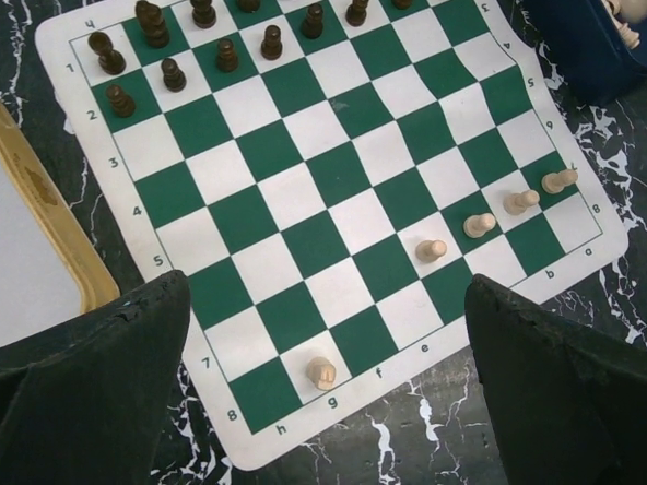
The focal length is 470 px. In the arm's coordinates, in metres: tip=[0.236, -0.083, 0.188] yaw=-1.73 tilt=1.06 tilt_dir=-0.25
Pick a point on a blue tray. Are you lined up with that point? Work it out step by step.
Blue tray: pixel (603, 69)
Spot straight below the gripper: (288, 298)
Offset right in the image ≈ 0.225 m
Offset up in the image ≈ 0.167 m
Image right, in the arm's axes = (cos(yaw), sin(yaw)) = (cos(-1.73), sin(-1.73)) = (-0.159, -0.987)
Image up, in the arm's axes = (-sin(yaw), cos(yaw)) = (0.987, -0.159)
Move = offset right × image right + offset up × image up = 0.225 × (-0.159, -0.987) + 0.167 × (0.987, -0.159) = (0.129, -0.249) m
New position = tip + move = (0.236, -0.083) + (0.129, -0.249) = (0.365, -0.332) m
Length of the move = √(0.129² + (-0.249)²) = 0.280 m
Lined up (within 0.02 m)? 0.280 ≥ 0.02, so no
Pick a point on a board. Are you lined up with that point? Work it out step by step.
Board: pixel (324, 156)
Spot straight below the gripper: (288, 298)
Offset right in the image ≈ 0.023 m
Offset up in the image ≈ 0.101 m
Image right, in the arm's axes = (cos(yaw), sin(yaw)) = (cos(-1.73), sin(-1.73)) = (-0.159, -0.987)
Image up, in the arm's axes = (-sin(yaw), cos(yaw)) = (0.987, -0.159)
Move = offset right × image right + offset up × image up = 0.023 × (-0.159, -0.987) + 0.101 × (0.987, -0.159) = (0.096, -0.039) m
New position = tip + move = (0.236, -0.083) + (0.096, -0.039) = (0.332, -0.122) m
Length of the move = √(0.096² + (-0.039)²) = 0.104 m
Lined up (within 0.02 m)? 0.104 ≥ 0.02, so no
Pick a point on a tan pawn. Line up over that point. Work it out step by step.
Tan pawn: pixel (479, 223)
Spot straight below the gripper: (288, 298)
Offset right in the image ≈ 0.129 m
Offset up in the image ≈ 0.052 m
Image right, in the arm's axes = (cos(yaw), sin(yaw)) = (cos(-1.73), sin(-1.73)) = (-0.159, -0.987)
Image up, in the arm's axes = (-sin(yaw), cos(yaw)) = (0.987, -0.159)
Move = offset right × image right + offset up × image up = 0.129 × (-0.159, -0.987) + 0.052 × (0.987, -0.159) = (0.031, -0.136) m
New position = tip + move = (0.236, -0.083) + (0.031, -0.136) = (0.267, -0.219) m
Length of the move = √(0.031² + (-0.136)²) = 0.139 m
Lined up already (within 0.02 m)? 0.139 ≥ 0.02, so no
